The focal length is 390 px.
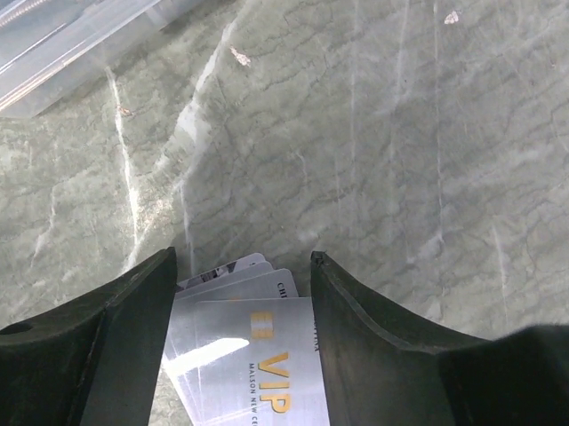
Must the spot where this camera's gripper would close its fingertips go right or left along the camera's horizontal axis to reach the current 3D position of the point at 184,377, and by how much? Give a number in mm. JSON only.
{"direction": "left", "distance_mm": 25}

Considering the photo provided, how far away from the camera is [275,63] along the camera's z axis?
0.141 meters

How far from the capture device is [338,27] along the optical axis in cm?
14.0

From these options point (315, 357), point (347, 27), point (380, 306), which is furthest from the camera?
point (315, 357)

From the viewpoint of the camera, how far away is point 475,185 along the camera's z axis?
15.3 cm

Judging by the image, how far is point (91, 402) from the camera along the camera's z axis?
0.071 metres

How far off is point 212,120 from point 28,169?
0.074 meters

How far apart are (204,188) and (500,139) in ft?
0.372

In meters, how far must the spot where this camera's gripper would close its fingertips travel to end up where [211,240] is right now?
0.014

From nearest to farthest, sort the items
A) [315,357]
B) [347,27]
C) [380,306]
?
[380,306]
[347,27]
[315,357]

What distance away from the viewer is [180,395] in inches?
6.34

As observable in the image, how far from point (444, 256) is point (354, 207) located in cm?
4.2

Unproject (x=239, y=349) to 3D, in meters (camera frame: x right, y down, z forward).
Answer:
(-0.019, 0.056, 0.158)

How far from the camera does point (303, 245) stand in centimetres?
15.3

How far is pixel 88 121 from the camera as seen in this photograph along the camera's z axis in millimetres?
140

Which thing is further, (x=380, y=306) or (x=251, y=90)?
(x=251, y=90)

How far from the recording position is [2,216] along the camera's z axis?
144 mm

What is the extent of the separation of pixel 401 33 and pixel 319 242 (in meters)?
0.083

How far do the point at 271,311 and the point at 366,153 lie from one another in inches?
2.86

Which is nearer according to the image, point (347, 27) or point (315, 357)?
point (347, 27)

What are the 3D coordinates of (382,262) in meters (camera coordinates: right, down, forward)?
(0.039, 0.020, 0.156)

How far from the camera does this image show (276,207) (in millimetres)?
150

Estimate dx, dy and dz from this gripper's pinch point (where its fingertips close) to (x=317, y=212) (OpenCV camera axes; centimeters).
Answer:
(3.0, -1.8, 0.3)

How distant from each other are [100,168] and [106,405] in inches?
3.65

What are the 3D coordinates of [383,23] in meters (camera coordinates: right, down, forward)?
(0.035, -0.068, 0.141)

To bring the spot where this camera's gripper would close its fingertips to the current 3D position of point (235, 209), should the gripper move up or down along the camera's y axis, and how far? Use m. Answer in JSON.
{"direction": "up", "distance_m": 0.020}
